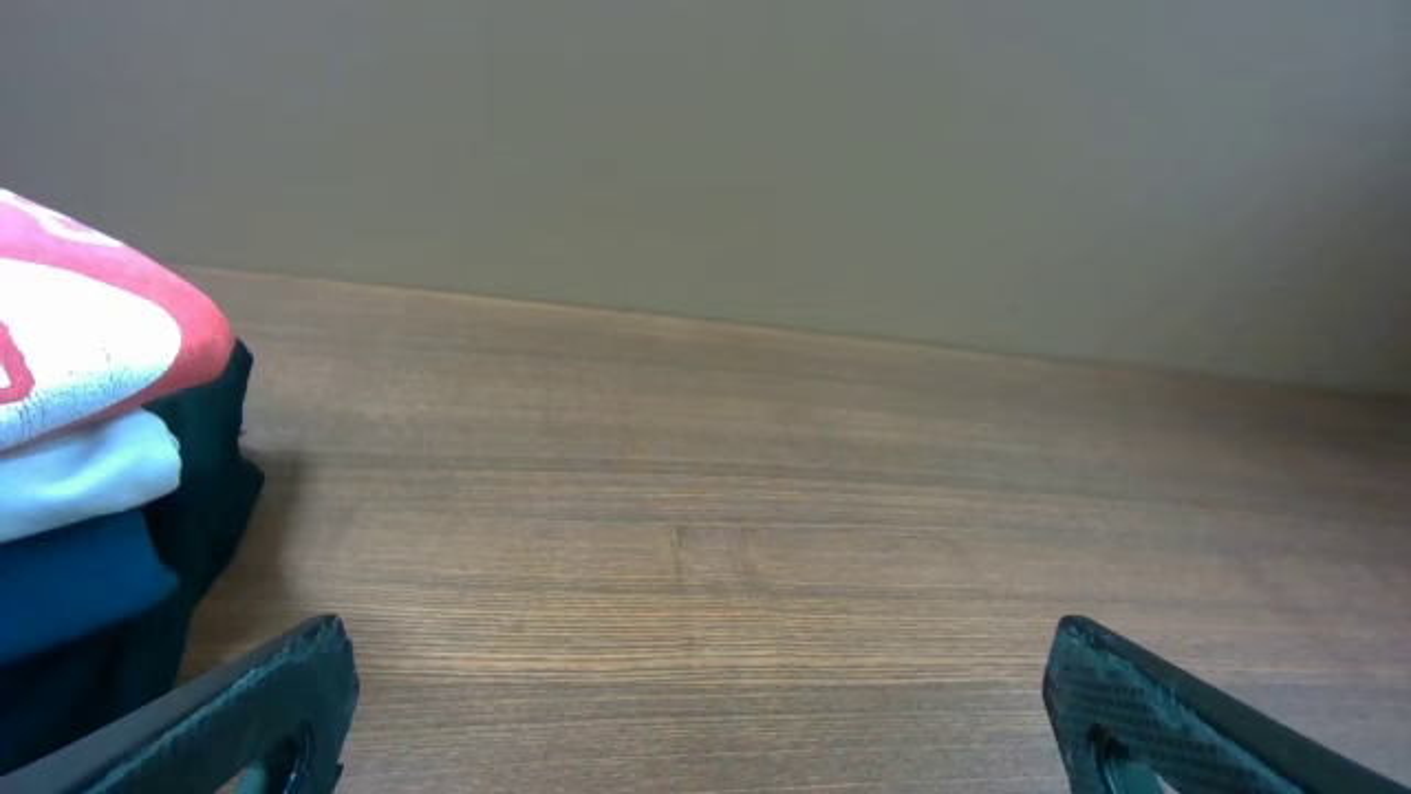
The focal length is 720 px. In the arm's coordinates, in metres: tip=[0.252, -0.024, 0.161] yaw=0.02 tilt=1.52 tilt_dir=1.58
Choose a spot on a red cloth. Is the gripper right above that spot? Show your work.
Red cloth: pixel (115, 334)
Where the gripper would land: below the image
Offset right in the image ≈ -0.157 m
Offset up in the image ≈ 0.111 m
Image right, in the arm's axes = (cos(yaw), sin(yaw)) = (cos(0.02), sin(0.02)) = (1.000, 0.020)
Image up, in the arm's axes = (-sin(yaw), cos(yaw)) = (-0.020, 1.000)
Move = offset right × image right + offset up × image up = -0.157 × (1.000, 0.020) + 0.111 × (-0.020, 1.000) = (-0.159, 0.108) m
New position = tip + move = (0.252, -0.024) + (-0.159, 0.108) = (0.093, 0.084) m
Length of the move = √((-0.159)² + 0.108²) = 0.192 m
Lined up (within 0.02 m)? 0.192 ≥ 0.02, so no
